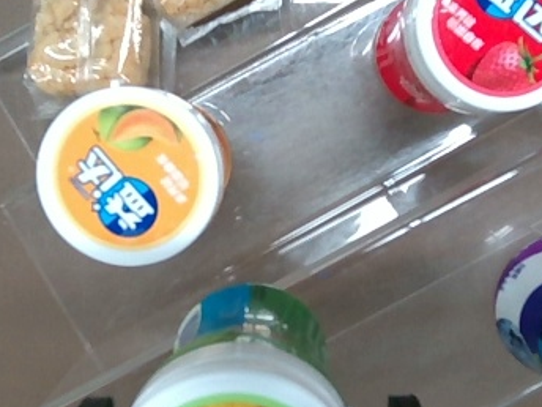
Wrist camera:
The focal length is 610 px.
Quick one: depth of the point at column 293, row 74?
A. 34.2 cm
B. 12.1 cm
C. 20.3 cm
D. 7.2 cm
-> A
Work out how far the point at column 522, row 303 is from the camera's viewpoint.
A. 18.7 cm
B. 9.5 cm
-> A
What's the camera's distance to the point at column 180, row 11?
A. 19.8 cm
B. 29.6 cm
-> B
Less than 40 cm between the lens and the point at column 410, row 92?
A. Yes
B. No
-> A
